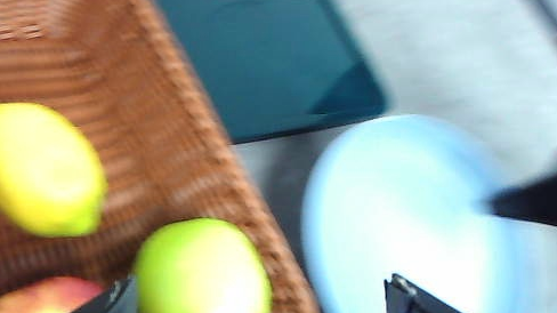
For the lemon at (32,163) to get to the larger green stemmed fruit at (204,293), it must be dragged across the image to the right.
Of the plate at (400,187) and the red apple at (27,310), the object closer to the gripper's fingertips is the red apple.
Against the basket at (5,18), in depth from the camera, the red apple at (27,310) is closer.
On the horizontal axis of the image, the gripper is positioned relative to the basket at (5,18) on the right.
Pushing the larger green stemmed fruit at (204,293) to the plate at (400,187) moves it, in depth from the camera, farther
the depth move for the lemon at (32,163) to reach the plate at (400,187), relative to the camera, is farther
